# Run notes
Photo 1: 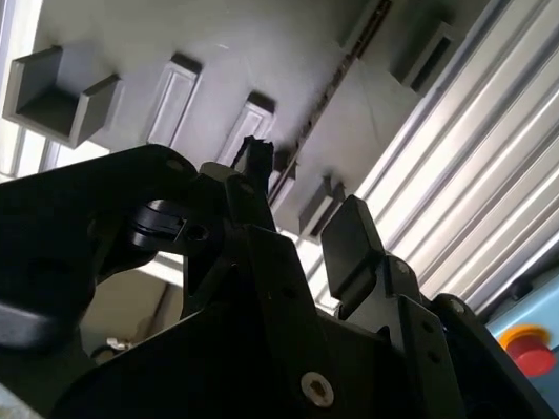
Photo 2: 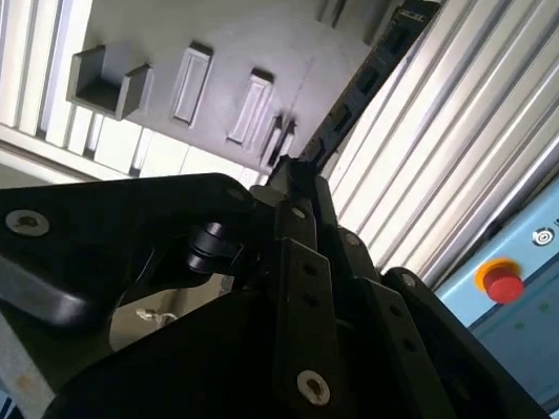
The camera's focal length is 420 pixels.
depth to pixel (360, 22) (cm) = 28.3
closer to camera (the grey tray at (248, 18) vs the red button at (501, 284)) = grey tray
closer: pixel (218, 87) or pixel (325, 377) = pixel (325, 377)
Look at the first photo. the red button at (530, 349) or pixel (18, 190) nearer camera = pixel (18, 190)
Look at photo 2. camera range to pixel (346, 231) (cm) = 12.8
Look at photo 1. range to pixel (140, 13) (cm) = 22.0
